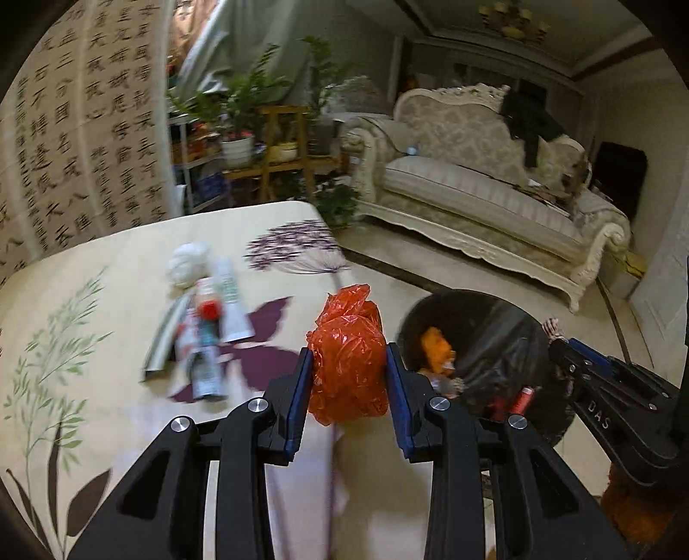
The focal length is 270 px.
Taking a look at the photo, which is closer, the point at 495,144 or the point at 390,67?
the point at 495,144

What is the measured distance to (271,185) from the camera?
1.217 meters

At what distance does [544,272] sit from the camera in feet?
4.095

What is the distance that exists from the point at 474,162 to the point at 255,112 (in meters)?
1.511

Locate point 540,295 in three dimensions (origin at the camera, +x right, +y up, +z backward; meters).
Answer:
(1.202, -0.038, -1.332)

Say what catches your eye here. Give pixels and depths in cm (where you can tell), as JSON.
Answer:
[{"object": "white wad", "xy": [187, 263], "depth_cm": 22.5}, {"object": "tablecloth", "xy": [108, 276]}]

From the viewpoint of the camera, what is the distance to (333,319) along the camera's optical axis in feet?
0.404

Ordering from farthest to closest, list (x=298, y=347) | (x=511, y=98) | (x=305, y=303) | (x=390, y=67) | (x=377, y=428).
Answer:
(x=390, y=67), (x=511, y=98), (x=305, y=303), (x=298, y=347), (x=377, y=428)

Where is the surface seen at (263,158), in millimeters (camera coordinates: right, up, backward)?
(-375, 583, -1028)

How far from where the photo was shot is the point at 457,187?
127.6 cm

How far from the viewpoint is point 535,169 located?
1421mm

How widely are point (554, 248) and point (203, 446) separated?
1.615 meters

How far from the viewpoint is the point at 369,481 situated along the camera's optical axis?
12.4cm

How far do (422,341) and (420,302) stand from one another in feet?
0.207

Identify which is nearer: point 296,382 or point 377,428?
point 296,382

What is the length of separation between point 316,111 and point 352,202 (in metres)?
0.554

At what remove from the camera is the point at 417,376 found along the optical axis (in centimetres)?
9.4

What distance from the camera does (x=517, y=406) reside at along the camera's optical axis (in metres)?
0.304
